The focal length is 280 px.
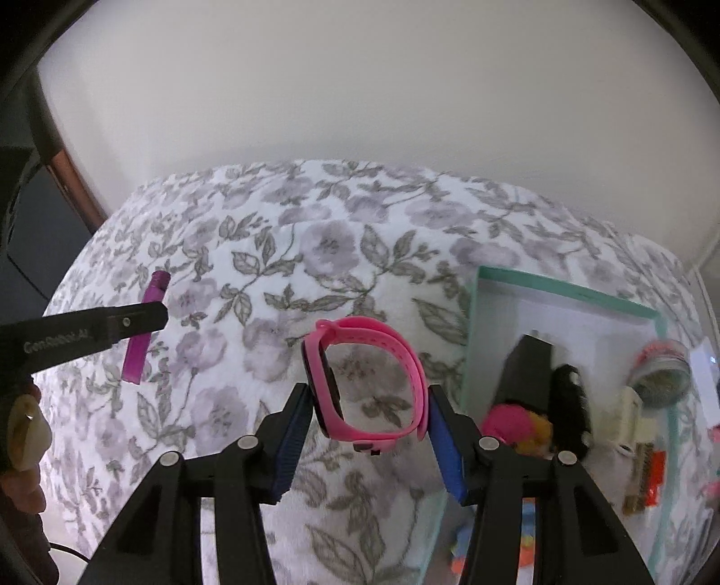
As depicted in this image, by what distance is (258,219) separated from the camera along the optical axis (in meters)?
0.32

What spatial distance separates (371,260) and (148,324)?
0.20 meters

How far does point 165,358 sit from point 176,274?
0.12 metres

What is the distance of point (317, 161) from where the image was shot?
384mm

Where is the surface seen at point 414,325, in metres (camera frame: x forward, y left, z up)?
(0.223, -0.040, -0.006)

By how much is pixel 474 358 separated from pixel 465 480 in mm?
145

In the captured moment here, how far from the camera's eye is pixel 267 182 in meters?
0.37

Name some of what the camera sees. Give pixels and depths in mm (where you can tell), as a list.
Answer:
- pink silicone wristband (405, 355): 122 mm
- small round tin (662, 373)
- mint-green open box (562, 293): 202 mm
- black plug adapter (524, 373): 150 mm

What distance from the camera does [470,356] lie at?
0.20 meters

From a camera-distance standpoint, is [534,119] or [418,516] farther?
[534,119]

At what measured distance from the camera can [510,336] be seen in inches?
8.06

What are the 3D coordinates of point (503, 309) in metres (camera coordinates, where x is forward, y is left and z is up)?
(0.217, -0.119, 0.007)

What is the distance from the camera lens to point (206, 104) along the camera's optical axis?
0.35 metres

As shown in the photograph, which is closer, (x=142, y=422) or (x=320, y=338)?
(x=320, y=338)

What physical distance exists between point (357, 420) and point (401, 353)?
0.290ft

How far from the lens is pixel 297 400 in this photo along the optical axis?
0.10 metres

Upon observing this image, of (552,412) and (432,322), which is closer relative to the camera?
(552,412)

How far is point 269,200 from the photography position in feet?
1.13
